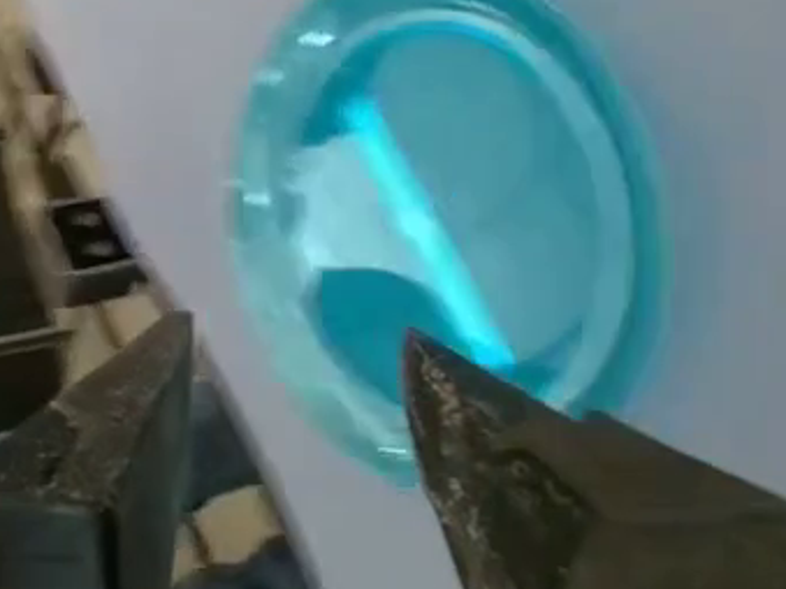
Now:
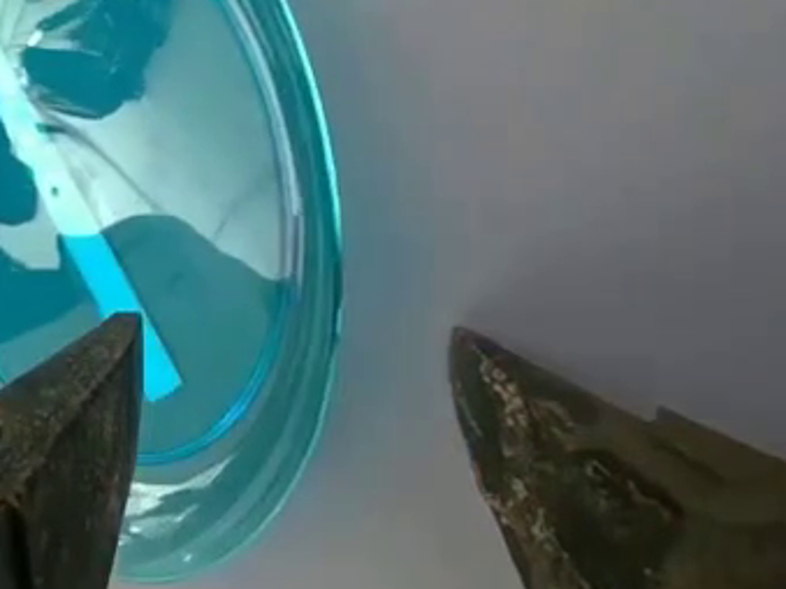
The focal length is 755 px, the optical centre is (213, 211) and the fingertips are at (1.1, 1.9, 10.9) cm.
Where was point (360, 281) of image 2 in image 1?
[680, 270]
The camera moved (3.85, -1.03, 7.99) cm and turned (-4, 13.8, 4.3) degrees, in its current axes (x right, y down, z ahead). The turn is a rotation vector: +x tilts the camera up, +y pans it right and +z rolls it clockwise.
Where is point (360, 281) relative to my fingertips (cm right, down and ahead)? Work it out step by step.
Same point in image 1: (680, 270)
Lens distortion: too large to triangulate
Depth by eye ≈ 11.6 cm
Right of the camera = (x - centre x) × depth / focal length = (360 - 213) × 11.6 / 755 = 2.3 cm
Down from the camera = (y - centre y) × depth / focal length = (281 - 211) × 11.6 / 755 = 1.1 cm
From the fingertips = (right, down, depth) - fingertips = (2.3, 1.1, 11.6) - (1.1, 1.9, 10.9) = (1.2, -0.8, 0.7) cm
Between the fingers? maybe
